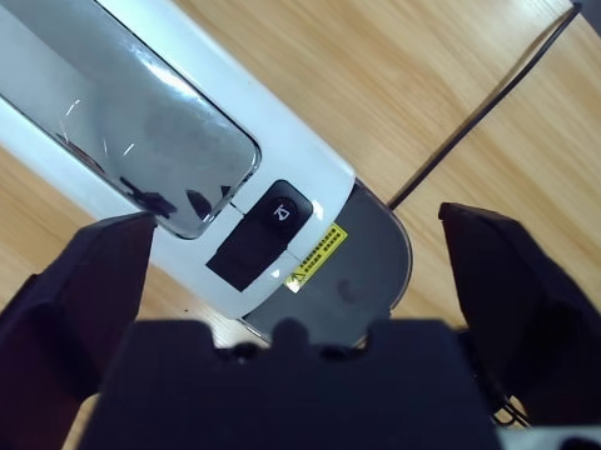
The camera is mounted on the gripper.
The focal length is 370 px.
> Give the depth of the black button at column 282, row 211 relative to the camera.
15.1 cm
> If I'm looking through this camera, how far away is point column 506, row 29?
37.9 cm
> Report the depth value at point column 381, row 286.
21.5 cm
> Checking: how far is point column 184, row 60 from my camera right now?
14.4 cm
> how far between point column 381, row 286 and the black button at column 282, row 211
9.4 cm
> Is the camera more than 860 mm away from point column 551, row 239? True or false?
false
